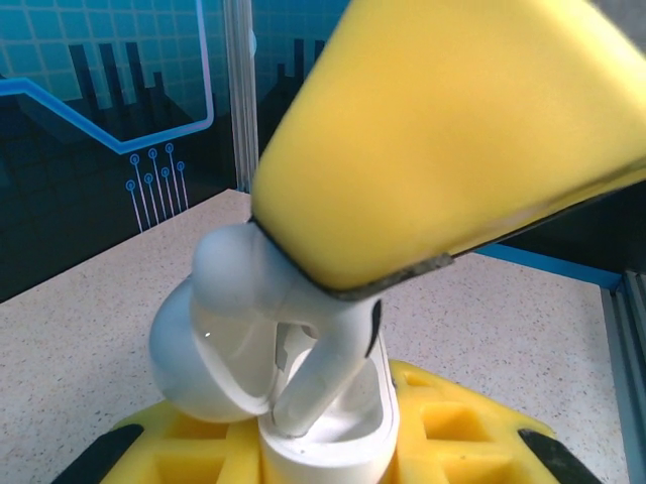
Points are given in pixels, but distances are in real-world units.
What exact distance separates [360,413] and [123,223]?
2.230 feet

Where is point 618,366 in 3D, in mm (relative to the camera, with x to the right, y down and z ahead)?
(342, 145, 450)

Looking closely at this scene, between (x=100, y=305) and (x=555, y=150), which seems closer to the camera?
(x=555, y=150)

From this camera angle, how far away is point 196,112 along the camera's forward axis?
2.379 ft

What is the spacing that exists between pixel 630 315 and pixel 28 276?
83.1 centimetres

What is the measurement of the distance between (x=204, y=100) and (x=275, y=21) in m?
0.19

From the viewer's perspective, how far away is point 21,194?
50.1 cm

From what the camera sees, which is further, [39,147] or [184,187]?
[184,187]

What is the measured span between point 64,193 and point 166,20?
315 millimetres

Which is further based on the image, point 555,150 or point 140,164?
point 140,164

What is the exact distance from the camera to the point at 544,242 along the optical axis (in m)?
0.66

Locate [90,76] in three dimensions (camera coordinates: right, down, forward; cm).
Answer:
(-32.4, -23.0, 54.1)

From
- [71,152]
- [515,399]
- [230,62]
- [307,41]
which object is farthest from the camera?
[230,62]

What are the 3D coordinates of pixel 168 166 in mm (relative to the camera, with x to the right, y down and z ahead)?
(-277, -133, 700)

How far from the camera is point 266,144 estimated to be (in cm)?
84.2

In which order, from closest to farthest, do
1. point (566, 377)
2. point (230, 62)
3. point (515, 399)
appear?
point (515, 399) → point (566, 377) → point (230, 62)

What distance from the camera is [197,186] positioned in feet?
2.55

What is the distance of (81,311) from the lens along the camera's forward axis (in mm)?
499

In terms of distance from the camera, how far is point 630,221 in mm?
586

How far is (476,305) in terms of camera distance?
53.3cm

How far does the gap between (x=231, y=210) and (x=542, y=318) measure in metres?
0.56

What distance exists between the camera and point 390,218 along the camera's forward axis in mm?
40
